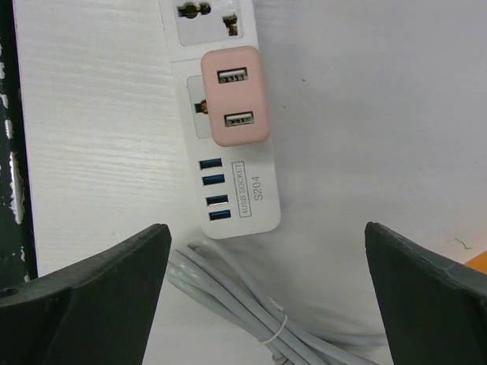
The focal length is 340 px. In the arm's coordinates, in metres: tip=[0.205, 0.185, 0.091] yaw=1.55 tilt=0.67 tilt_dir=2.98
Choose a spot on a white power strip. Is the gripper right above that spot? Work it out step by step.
White power strip: pixel (208, 25)
Where the gripper would land: (256, 199)
Gap right in the picture ≈ -0.024 m
Gap up in the picture ≈ 0.095 m
Picture right, in the arm's axes = (cos(yaw), sin(yaw)) = (cos(1.55), sin(1.55)) = (0.021, 1.000)
Picture up, in the arm's axes = (-sin(yaw), cos(yaw)) = (-1.000, 0.021)
Move = gap right × picture right + gap up × picture up = -0.024 × (0.021, 1.000) + 0.095 × (-1.000, 0.021) = (-0.096, -0.022) m
New position = tip + move = (0.205, 0.185) + (-0.096, -0.022) = (0.109, 0.163) m
Length of the move = √((-0.096)² + (-0.022)²) = 0.098 m
Lined up (within 0.02 m)? 0.098 ≥ 0.02, so no
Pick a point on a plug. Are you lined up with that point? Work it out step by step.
Plug: pixel (232, 70)
Where the gripper would land: (256, 199)
Gap right in the picture ≈ -0.012 m
Gap up in the picture ≈ 0.067 m
Picture right, in the arm's axes = (cos(yaw), sin(yaw)) = (cos(1.55), sin(1.55)) = (0.021, 1.000)
Picture up, in the arm's axes = (-sin(yaw), cos(yaw)) = (-1.000, 0.021)
Move = gap right × picture right + gap up × picture up = -0.012 × (0.021, 1.000) + 0.067 × (-1.000, 0.021) = (-0.067, -0.011) m
New position = tip + move = (0.205, 0.185) + (-0.067, -0.011) = (0.138, 0.174) m
Length of the move = √((-0.067)² + (-0.011)²) = 0.068 m
Lined up (within 0.02 m)? 0.068 ≥ 0.02, so no
